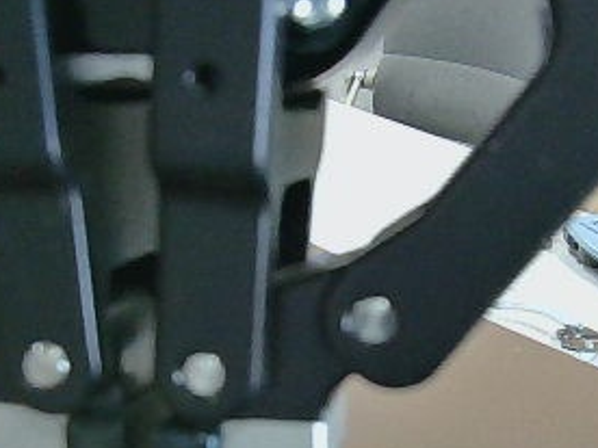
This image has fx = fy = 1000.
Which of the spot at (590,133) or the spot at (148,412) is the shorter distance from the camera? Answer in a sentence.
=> Of the spot at (590,133) and the spot at (148,412), the lower depth value goes to the spot at (590,133).
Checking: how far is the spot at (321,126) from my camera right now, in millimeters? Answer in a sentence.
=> The spot at (321,126) is at a depth of 133mm.
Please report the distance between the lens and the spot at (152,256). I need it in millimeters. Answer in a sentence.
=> As far as I can tell, the spot at (152,256) is 131mm from the camera.
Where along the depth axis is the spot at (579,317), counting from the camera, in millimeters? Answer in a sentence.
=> The depth at the spot at (579,317) is 960mm.
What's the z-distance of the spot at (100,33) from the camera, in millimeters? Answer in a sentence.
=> From where the picture was taken, the spot at (100,33) is about 118mm away.
